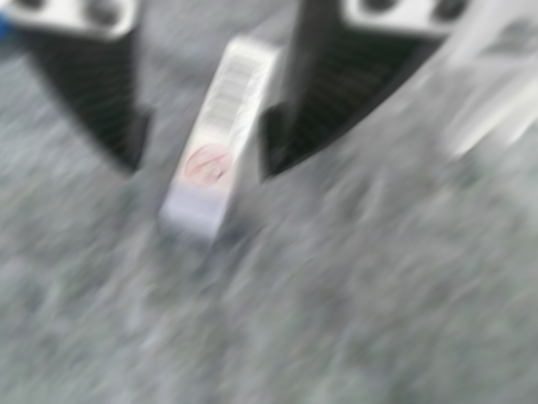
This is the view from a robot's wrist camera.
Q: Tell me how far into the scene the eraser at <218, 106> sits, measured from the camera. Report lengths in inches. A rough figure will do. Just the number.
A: 5
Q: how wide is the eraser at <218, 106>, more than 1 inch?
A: no
